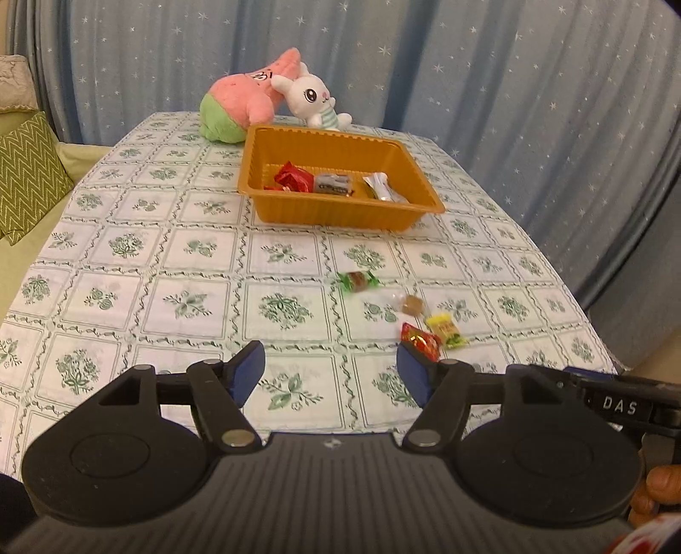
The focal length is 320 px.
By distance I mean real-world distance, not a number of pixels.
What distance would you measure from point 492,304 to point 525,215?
785mm

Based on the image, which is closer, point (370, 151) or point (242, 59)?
point (370, 151)

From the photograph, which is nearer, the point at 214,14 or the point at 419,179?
the point at 419,179

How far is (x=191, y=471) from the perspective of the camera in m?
0.047

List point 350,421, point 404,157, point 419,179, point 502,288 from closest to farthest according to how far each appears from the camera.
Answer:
1. point 350,421
2. point 502,288
3. point 419,179
4. point 404,157

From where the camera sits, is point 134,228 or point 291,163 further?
point 291,163

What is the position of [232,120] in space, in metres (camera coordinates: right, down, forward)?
(-0.183, -0.273, 0.517)

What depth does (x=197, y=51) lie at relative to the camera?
0.738 meters

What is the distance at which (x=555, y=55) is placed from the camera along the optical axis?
0.609 meters

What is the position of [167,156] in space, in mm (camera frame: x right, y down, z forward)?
(-301, -208, 501)

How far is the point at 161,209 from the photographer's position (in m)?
0.394

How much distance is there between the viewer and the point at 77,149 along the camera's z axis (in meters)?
0.844

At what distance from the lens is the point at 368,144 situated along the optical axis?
1.734ft

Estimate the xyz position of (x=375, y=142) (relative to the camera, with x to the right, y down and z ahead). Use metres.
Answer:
(0.076, -0.225, 0.529)

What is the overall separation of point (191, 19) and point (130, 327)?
92.8 centimetres

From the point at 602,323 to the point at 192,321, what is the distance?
4.811 feet

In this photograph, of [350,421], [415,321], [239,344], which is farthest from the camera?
[415,321]

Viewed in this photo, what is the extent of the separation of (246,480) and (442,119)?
3.283ft

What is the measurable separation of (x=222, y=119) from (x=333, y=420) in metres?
0.525

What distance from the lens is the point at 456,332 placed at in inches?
12.65

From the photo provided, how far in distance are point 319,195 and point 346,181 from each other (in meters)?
0.037

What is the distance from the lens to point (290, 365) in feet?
0.896

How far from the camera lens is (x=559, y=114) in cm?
71.0
